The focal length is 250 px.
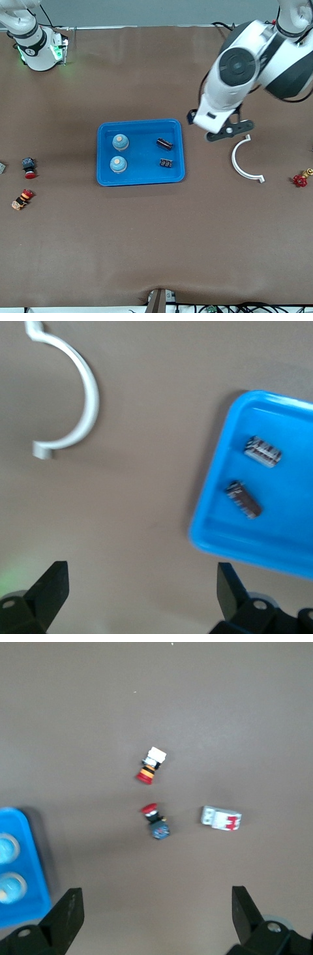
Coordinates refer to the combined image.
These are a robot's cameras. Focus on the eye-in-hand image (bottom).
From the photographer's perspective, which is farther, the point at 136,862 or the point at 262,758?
the point at 136,862

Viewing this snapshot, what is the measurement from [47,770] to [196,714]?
352mm

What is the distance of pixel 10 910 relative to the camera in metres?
0.613

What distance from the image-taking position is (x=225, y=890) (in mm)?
607

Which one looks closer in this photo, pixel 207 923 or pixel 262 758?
pixel 262 758

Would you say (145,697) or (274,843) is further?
(274,843)

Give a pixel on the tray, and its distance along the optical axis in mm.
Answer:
[34,863], 570 mm

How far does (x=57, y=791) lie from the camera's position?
580 millimetres

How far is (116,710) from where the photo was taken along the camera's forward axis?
0.553 m

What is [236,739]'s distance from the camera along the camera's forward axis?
0.557 meters

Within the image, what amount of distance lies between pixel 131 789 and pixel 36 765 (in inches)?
8.43

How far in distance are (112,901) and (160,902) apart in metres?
0.116

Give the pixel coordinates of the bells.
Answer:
(0, 848)

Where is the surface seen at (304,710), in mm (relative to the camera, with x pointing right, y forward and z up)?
(335, 544, 200)

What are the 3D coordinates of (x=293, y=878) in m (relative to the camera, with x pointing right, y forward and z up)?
(0.341, 0.600, -0.201)

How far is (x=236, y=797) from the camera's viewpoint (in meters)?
0.575

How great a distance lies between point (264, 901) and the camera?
610 millimetres

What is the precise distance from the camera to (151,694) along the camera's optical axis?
547mm

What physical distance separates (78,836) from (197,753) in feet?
1.089
